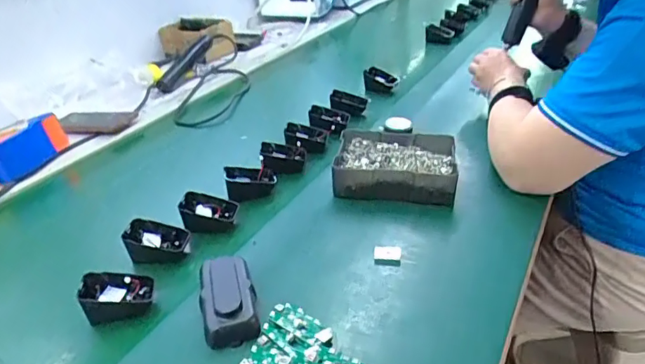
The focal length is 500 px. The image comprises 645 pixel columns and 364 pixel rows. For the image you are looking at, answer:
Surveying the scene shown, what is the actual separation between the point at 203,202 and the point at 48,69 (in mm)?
624

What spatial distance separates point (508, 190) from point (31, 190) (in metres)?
0.724

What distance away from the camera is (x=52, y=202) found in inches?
32.23

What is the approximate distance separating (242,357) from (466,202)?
14.63 inches

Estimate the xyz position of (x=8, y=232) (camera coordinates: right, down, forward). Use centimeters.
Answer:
(-47.1, 7.5, 74.9)

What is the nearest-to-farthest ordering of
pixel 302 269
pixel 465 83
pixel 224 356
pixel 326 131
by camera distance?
1. pixel 224 356
2. pixel 302 269
3. pixel 326 131
4. pixel 465 83

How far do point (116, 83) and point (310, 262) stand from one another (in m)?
0.831

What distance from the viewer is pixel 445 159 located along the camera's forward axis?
2.244 feet

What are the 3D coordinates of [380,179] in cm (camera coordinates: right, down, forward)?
(7.4, -0.3, 63.8)

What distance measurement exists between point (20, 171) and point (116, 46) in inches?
18.59

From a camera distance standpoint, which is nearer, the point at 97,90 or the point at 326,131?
the point at 326,131

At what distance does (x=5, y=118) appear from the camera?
0.989 metres

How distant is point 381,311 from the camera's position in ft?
1.592

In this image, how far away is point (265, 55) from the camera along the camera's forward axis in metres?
1.378

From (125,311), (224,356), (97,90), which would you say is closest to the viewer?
(224,356)

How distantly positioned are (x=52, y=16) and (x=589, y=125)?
1026mm

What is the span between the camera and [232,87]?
3.850ft

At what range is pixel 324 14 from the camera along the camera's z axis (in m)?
1.724

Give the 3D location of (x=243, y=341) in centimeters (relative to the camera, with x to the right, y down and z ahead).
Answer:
(-7.1, 14.3, 44.7)

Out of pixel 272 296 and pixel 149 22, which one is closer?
pixel 272 296

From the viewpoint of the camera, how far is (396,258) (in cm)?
54.8

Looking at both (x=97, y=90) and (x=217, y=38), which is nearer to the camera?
(x=97, y=90)

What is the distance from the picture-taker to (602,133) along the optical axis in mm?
570
